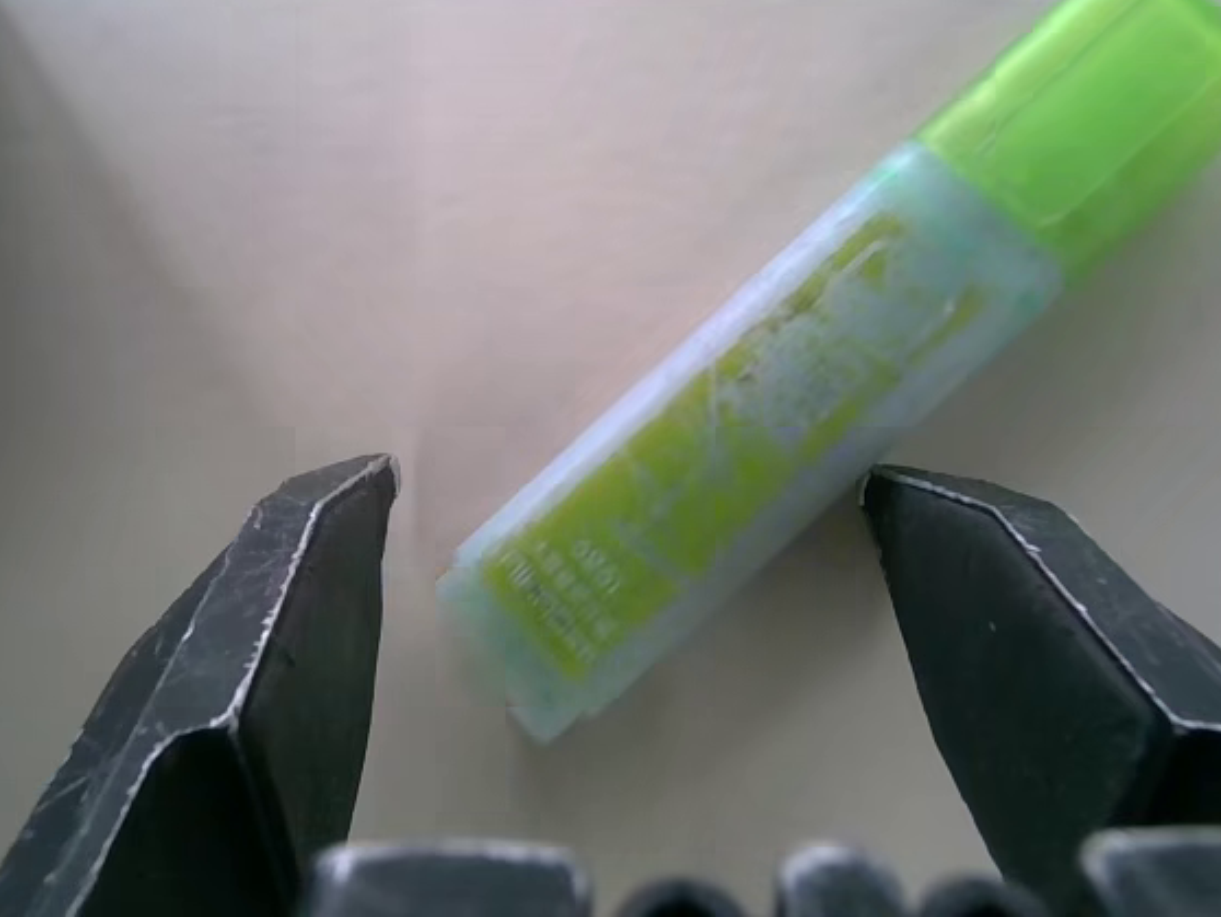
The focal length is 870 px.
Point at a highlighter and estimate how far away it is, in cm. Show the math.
Location: (795, 392)
Edges: (498, 656), (1218, 4)
Size in pixels = √((1218 − 498)² + (656 − 4)²) = 971 px
Actual size ≈ 9.8 cm
Depth = focal length × actual size ÷ size in pixels = 870 × 9.8 ÷ 971 = 8.8 cm
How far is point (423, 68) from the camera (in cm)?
11.5
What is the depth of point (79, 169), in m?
0.122
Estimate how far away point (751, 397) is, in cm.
9.0
